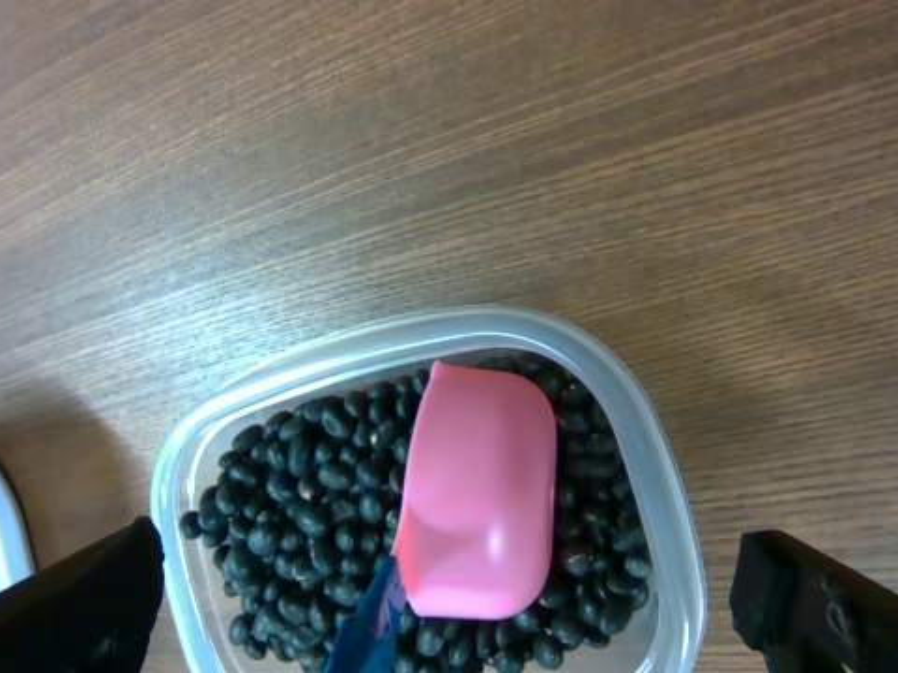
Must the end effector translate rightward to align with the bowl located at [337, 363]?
no
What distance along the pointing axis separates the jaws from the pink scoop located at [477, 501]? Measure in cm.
5.4 cm
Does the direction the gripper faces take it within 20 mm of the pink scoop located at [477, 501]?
no
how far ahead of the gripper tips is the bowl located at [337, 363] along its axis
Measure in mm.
88 mm
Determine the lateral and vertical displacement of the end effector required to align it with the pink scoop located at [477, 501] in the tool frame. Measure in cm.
0.5 cm to the right; 3.4 cm down
